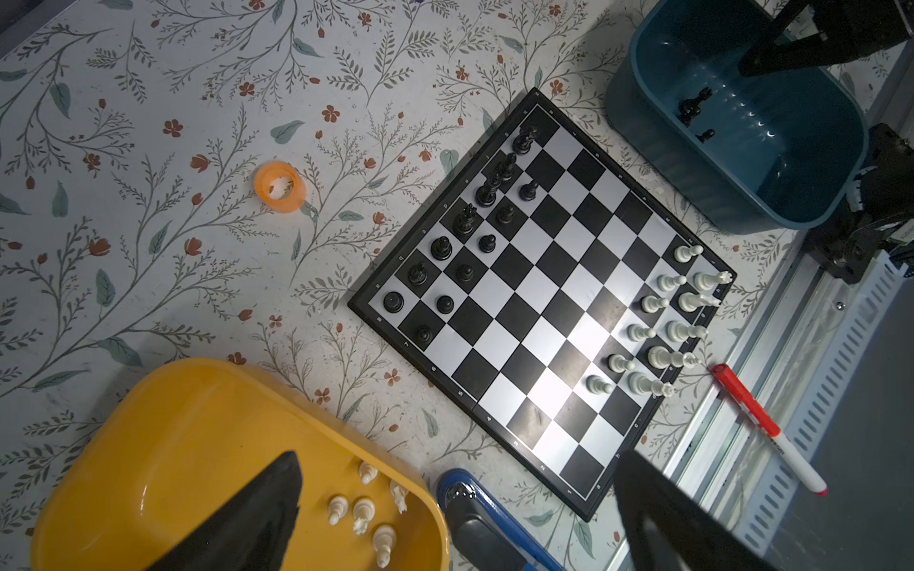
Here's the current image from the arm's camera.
Query: Say someone nudges the white chessman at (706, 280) straight toward the middle of the picture. Would it slide left or right?
Result: left
Query: If the white chessman were pushed sideways toward the image's middle, would it go left or right?
Result: left
